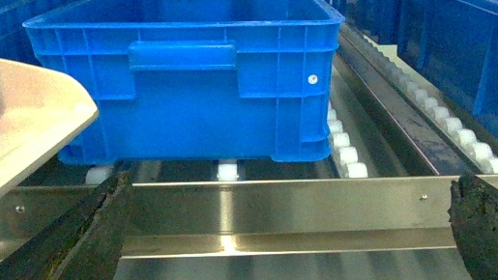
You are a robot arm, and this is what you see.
Query: Side of the big blue crate at (190, 67) with respect to the end effector: left or right?
Result: left
Query: Exercise: find the lateral displacement from the fingertips to the cream tray at (5, 126). (in m) Just the number. Count right as positive.
Result: -0.210
Query: How far off is the cream tray at (5, 126) from whoever took this picture, in m? Just the number.
Result: 0.306
Query: Quick check: fingertips to the big blue crate at (190, 67), along the approach axis, how far, in m? Just the number.
Result: 0.267
